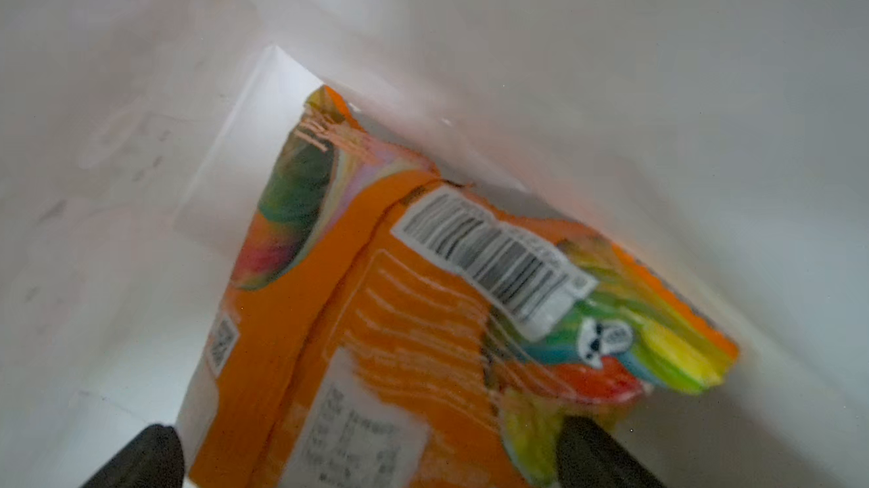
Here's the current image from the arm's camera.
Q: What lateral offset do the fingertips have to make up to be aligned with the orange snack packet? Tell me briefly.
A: Just about 0.6 cm to the right.
